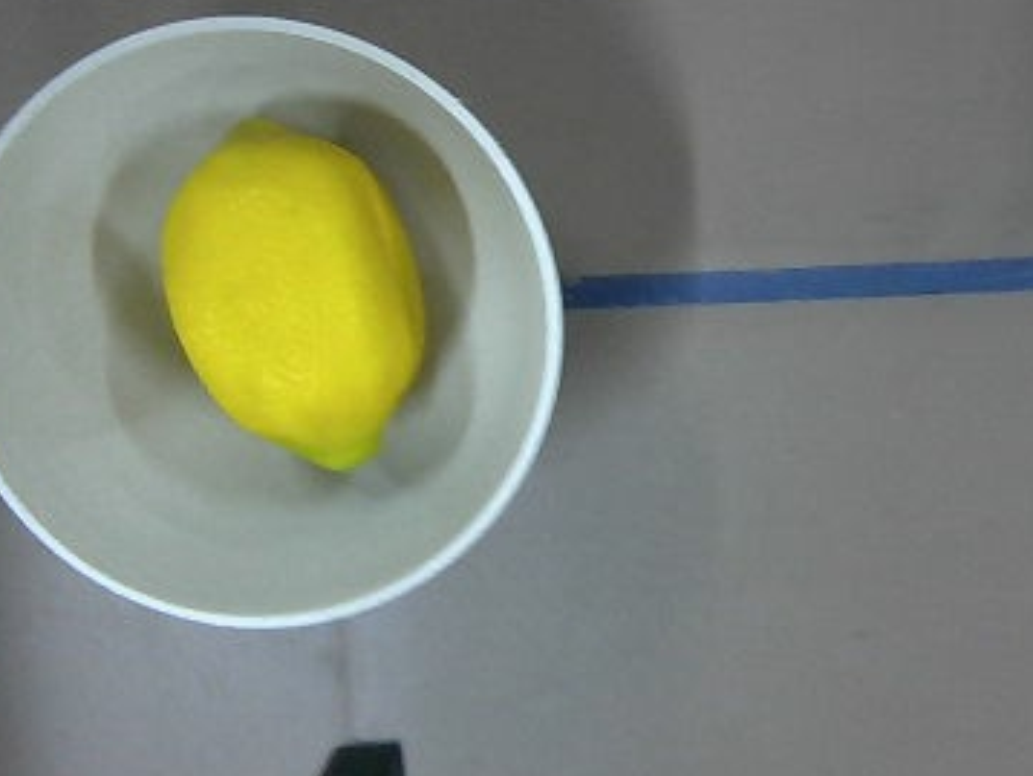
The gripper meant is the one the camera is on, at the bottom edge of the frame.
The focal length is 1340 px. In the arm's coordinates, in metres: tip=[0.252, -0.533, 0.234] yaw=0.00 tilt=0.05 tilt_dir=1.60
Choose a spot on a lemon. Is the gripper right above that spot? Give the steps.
Lemon: pixel (292, 295)
Where the gripper would land: (751, 424)
Gap right in the picture ≈ -0.116 m
Gap up in the picture ≈ 0.046 m
Picture right, in the arm's axes = (cos(yaw), sin(yaw)) = (cos(0.00), sin(0.00)) = (1.000, 0.000)
Picture up, in the arm's axes = (-sin(yaw), cos(yaw)) = (0.000, 1.000)
Move = gap right × picture right + gap up × picture up = -0.116 × (1.000, 0.000) + 0.046 × (0.000, 1.000) = (-0.116, 0.046) m
Goal = tip + move = (0.252, -0.533) + (-0.116, 0.046) = (0.136, -0.487) m
Length of the move = √((-0.116)² + 0.046²) = 0.125 m
Lined up (within 0.02 m)? 0.125 ≥ 0.02, so no
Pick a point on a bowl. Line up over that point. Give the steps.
Bowl: pixel (96, 431)
Where the gripper would land: (751, 424)
Gap right in the picture ≈ -0.176 m
Gap up in the picture ≈ 0.010 m
Picture right, in the arm's axes = (cos(yaw), sin(yaw)) = (cos(0.00), sin(0.00)) = (1.000, 0.000)
Picture up, in the arm's axes = (-sin(yaw), cos(yaw)) = (0.000, 1.000)
Move = gap right × picture right + gap up × picture up = -0.176 × (1.000, 0.000) + 0.010 × (0.000, 1.000) = (-0.176, 0.010) m
Goal = tip + move = (0.252, -0.533) + (-0.176, 0.010) = (0.076, -0.523) m
Length of the move = √((-0.176)² + 0.010²) = 0.176 m
Lined up before moving (within 0.02 m)? 0.176 ≥ 0.02, so no
